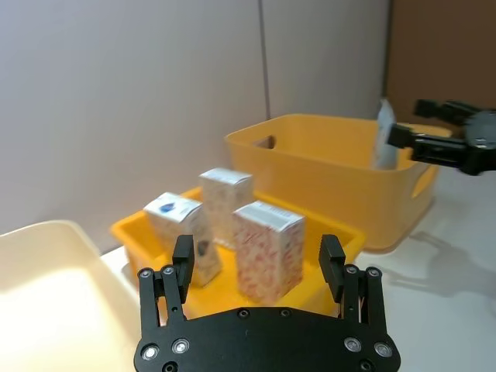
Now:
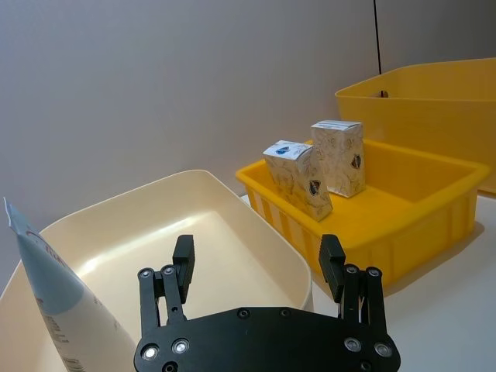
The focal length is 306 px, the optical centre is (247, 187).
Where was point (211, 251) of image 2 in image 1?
[73, 331]
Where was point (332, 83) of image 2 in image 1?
[223, 126]
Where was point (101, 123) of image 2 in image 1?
out of view
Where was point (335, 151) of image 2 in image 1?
[225, 204]
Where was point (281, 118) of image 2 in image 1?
[168, 159]
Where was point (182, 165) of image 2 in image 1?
[38, 214]
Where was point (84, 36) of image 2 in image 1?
out of view
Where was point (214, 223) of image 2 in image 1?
[80, 288]
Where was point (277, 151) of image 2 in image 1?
[160, 208]
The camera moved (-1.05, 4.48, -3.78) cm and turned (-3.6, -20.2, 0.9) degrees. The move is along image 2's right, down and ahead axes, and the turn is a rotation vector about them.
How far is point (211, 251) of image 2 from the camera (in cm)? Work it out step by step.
Match in image 1: (73, 331)
Lens distortion: small
With the camera's turn undone = (73, 331) rotated by (3.6, 20.2, -0.9) degrees = (200, 295)
Parallax in y = 295 - 251 = 44 px
Pixels from centre = 295 - 187 = 108 px
Depth = (focal length * move down - pixels from centre * move ahead) / parallax = (306 * 4.48 - 108 * (-3.78)) / 44 = (1370.88 - (-408.24)) / 44 = 1779.12 / 44 = 40.4 cm
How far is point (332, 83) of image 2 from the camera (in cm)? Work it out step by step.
Match in image 1: (223, 126)
Lens distortion: small
With the camera's turn undone = (223, 126) rotated by (3.6, 20.2, -0.9) degrees = (332, 103)
Parallax in y = 103 - 83 = 20 px
Pixels from centre = 103 - 187 = -84 px
Depth = (focal length * move down - pixels from centre * move ahead) / parallax = (306 * 4.48 - (-84) * (-3.78)) / 20 = (1370.88 - 317.52) / 20 = 1053.36 / 20 = 52.7 cm
